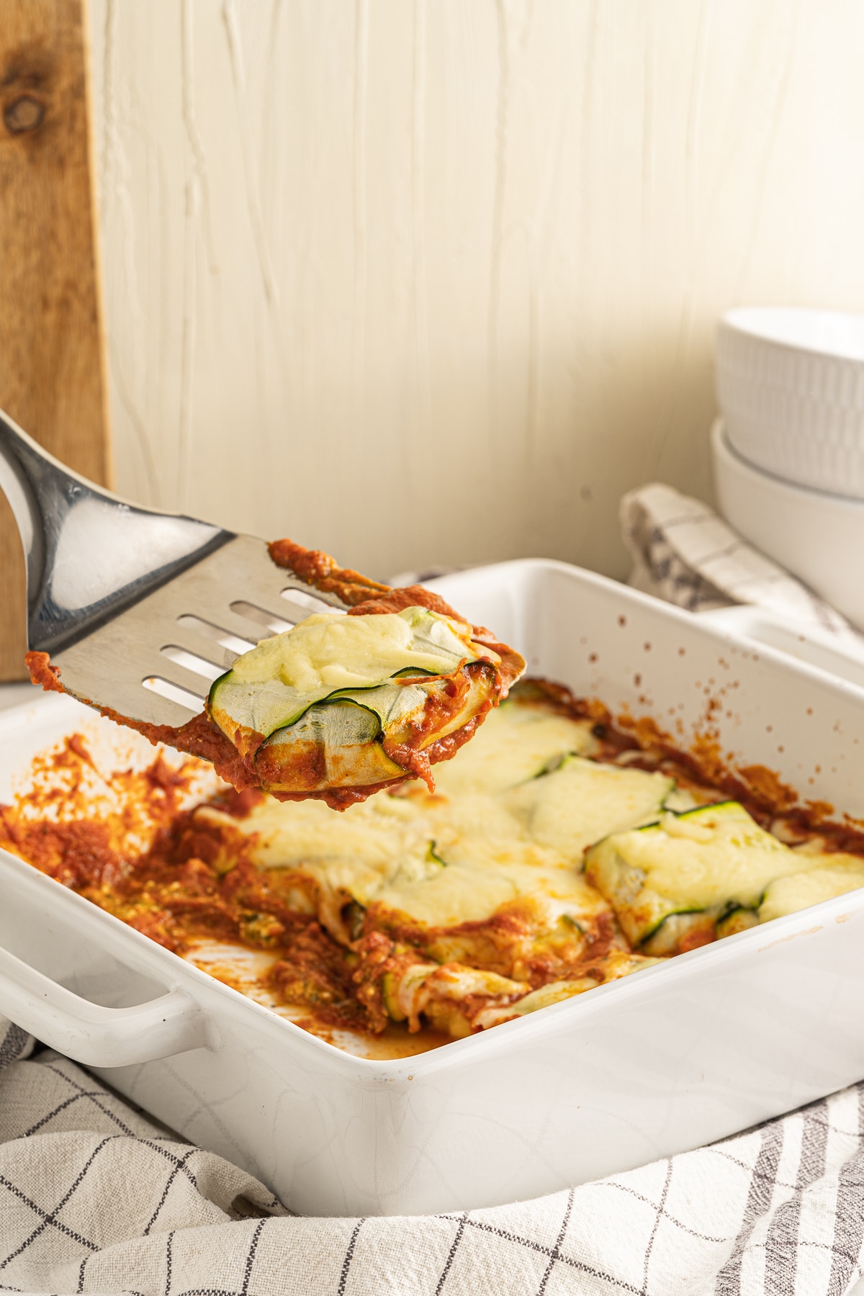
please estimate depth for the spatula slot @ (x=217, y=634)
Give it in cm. 52 centimetres
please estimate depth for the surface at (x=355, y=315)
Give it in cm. 67 centimetres
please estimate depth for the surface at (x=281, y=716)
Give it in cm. 44 centimetres
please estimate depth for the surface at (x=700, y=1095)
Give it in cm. 45 centimetres
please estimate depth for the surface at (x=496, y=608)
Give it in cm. 62 centimetres
